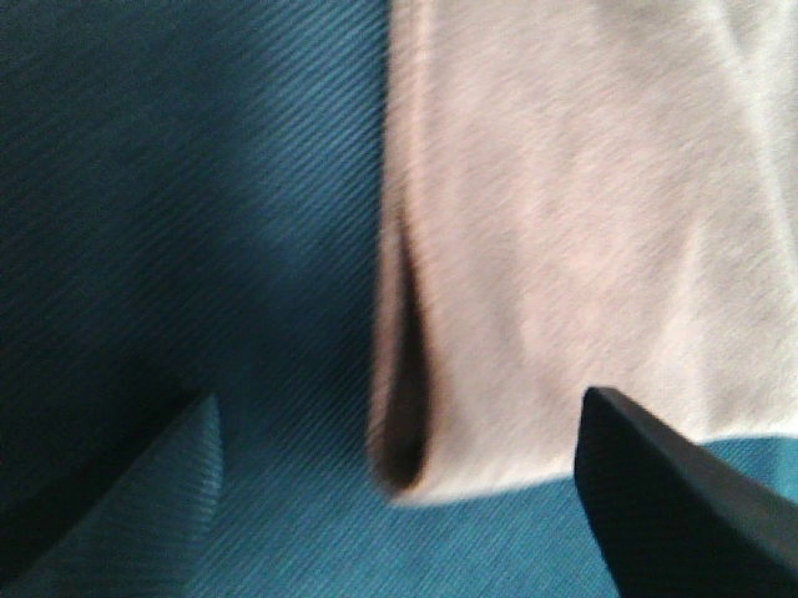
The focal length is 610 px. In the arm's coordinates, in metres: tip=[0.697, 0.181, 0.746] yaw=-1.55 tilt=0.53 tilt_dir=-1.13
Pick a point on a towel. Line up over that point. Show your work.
Towel: pixel (574, 226)
Going straight down, the gripper lands at: (367, 411)
Error right in the picture ≈ 0.058 m
Error up in the picture ≈ 0.039 m
Picture right, in the arm's axes = (cos(yaw), sin(yaw)) = (cos(-1.55), sin(-1.55)) = (0.021, -1.000)
Picture up, in the arm's axes = (-sin(yaw), cos(yaw)) = (1.000, 0.021)
Move = error right * picture right + error up * picture up = 0.058 * (0.021, -1.000) + 0.039 * (1.000, 0.021) = (0.040, -0.057) m
Goal = tip + move = (0.697, 0.181) + (0.040, -0.057) = (0.737, 0.124) m
Length of the move = sqrt(0.040^2 + (-0.057)^2) = 0.070 m
Already lined up (within 0.02 m)? 0.070 >= 0.02, so no
